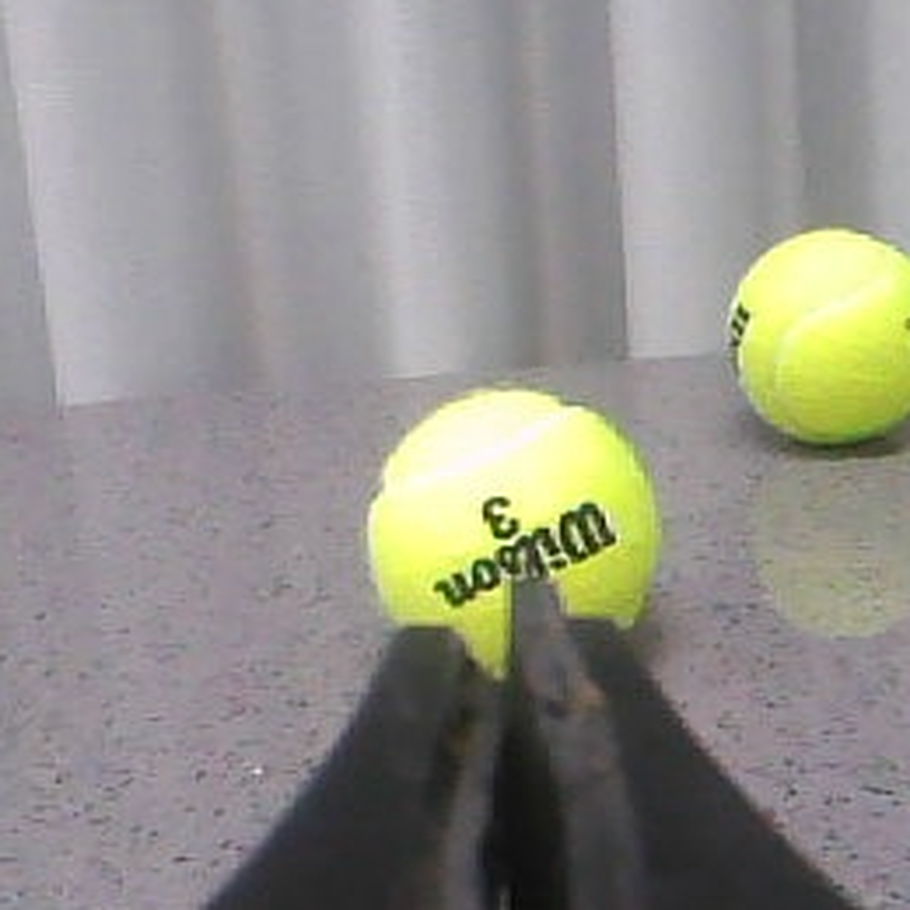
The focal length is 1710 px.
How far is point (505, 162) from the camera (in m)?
0.67
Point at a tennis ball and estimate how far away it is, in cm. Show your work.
Location: (831, 316)
Opposite edges: (817, 233), (851, 437)
Size in the image = sqrt((851 - 817)^2 + (437 - 233)^2) = 207 px
Actual size ≈ 6.4 cm
Distance from the camera = focal length * actual size / size in the image = 1710 * 6.4 / 207 = 52.9 cm
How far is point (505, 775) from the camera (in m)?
0.12
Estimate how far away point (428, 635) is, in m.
0.12
